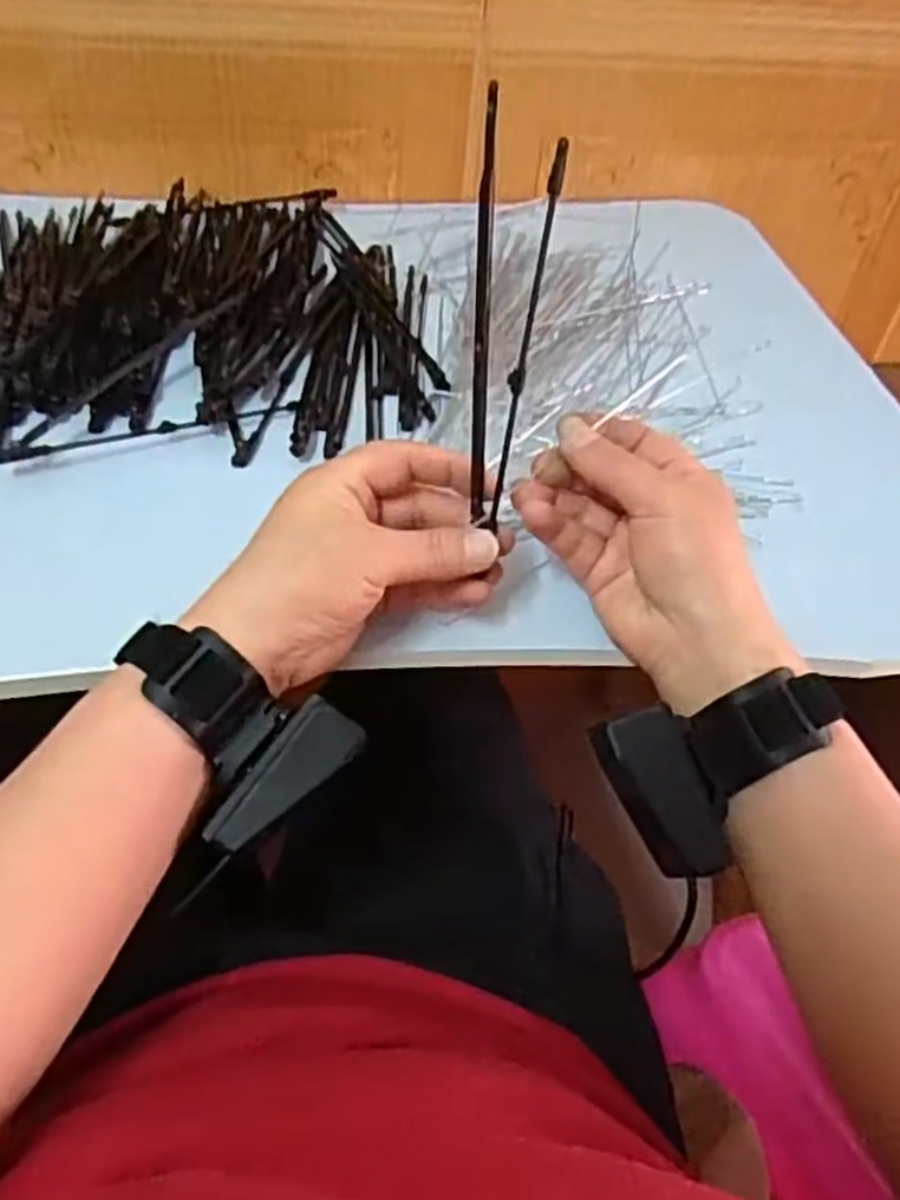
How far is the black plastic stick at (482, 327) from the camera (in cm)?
35.6
